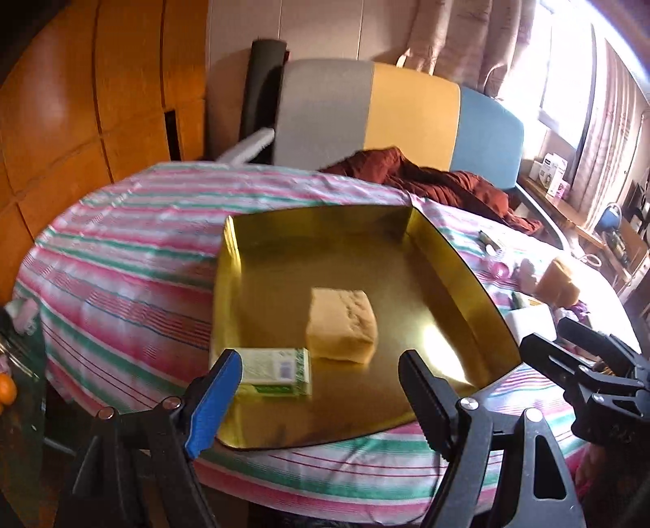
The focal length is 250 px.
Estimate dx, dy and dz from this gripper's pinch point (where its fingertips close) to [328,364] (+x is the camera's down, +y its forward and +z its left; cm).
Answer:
(4.1, 9.7, -0.9)

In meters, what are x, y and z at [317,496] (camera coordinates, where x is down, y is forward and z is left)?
(0.167, 0.143, 0.001)

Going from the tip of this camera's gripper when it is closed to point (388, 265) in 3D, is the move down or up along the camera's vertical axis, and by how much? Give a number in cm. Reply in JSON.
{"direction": "up", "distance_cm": 5.9}

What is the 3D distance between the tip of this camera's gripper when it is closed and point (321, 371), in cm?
10.2

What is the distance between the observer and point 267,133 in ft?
2.813

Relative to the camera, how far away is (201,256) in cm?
32.1

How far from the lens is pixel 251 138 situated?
80.0 centimetres

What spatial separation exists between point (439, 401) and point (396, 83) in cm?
109.0

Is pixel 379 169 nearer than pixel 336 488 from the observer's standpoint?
No

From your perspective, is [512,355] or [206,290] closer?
[512,355]

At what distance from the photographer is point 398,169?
0.618m

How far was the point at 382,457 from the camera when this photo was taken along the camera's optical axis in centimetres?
16.4

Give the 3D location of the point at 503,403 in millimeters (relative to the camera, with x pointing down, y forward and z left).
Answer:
(129, 191, -197)

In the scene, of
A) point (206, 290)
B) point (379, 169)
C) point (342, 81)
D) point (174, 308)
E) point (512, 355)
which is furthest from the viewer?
point (342, 81)

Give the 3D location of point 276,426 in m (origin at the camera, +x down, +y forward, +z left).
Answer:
(0.119, 0.182, 0.036)

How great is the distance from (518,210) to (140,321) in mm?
1699

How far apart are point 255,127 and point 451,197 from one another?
2.891 ft

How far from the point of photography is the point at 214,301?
20.3cm

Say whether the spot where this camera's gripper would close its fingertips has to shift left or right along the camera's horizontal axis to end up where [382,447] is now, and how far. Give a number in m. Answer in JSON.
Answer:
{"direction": "right", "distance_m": 0.053}

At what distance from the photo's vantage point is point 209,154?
1207mm

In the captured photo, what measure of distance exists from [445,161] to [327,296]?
0.958 metres

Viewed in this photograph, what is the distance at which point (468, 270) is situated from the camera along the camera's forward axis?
0.838ft

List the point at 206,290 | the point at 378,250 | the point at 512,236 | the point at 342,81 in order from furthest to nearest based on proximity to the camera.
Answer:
the point at 342,81, the point at 512,236, the point at 378,250, the point at 206,290

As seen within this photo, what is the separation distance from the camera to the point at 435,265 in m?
0.318

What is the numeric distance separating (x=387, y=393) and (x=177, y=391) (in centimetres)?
19.7

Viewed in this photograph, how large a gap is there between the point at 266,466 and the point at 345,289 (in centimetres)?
20.8
